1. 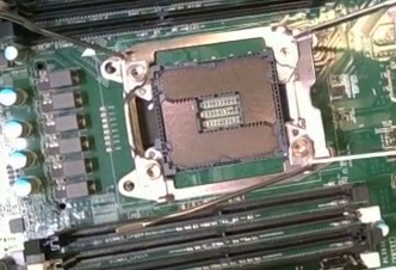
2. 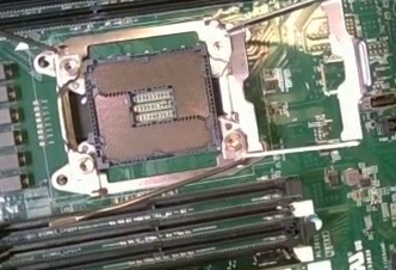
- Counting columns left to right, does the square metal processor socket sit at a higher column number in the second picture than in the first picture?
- No
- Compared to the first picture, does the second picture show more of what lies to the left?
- No
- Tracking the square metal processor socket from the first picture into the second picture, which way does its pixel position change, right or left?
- Left
